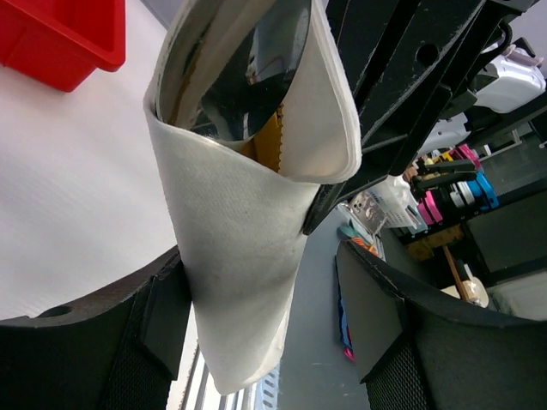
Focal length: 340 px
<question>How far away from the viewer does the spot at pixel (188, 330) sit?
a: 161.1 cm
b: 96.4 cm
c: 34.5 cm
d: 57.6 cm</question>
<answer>c</answer>
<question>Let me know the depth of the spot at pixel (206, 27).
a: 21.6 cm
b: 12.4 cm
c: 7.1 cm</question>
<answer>c</answer>
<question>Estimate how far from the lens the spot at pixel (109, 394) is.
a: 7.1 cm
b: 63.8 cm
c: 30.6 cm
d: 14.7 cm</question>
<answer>a</answer>
